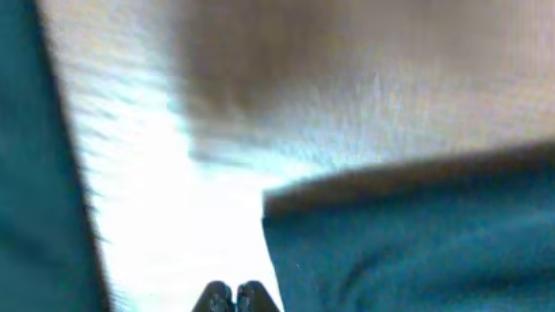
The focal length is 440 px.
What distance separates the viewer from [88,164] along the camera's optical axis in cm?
13.3

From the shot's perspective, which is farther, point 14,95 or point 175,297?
point 175,297

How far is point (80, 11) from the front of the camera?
118 millimetres

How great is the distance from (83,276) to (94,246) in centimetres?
1.1

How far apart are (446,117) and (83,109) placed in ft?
0.348

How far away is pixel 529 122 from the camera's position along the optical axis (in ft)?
0.430

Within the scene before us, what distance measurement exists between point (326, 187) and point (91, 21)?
0.277ft

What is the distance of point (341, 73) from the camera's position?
126 millimetres

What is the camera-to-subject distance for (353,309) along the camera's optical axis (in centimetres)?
14.9

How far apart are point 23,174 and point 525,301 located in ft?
0.534

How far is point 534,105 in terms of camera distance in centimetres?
12.9

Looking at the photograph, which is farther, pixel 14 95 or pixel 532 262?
pixel 532 262

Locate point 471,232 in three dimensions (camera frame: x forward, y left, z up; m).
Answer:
(0.139, -0.058, -0.023)

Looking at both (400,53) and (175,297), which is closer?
(400,53)

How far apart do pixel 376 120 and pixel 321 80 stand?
0.065 feet

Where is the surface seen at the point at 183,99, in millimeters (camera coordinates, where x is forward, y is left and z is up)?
(127, 28, 16)

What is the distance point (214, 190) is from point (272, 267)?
33 mm

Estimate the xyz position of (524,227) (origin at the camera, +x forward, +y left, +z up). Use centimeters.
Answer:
(13.8, -7.3, -2.1)

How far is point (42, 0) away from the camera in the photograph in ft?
0.383

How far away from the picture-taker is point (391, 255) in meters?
0.141

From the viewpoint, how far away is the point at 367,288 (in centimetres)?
14.5
